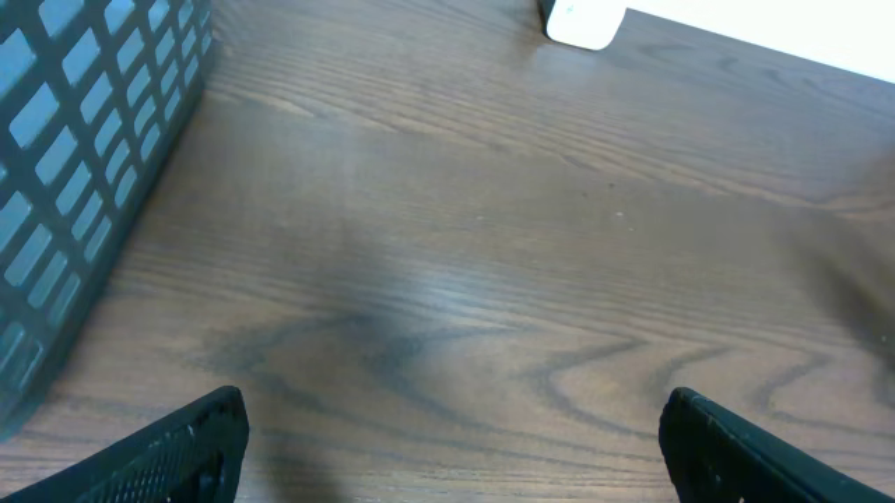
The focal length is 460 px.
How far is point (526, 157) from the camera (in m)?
0.439
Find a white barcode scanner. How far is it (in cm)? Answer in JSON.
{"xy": [582, 20], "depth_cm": 53.1}
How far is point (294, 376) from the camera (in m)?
0.282
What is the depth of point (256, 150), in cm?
35.9
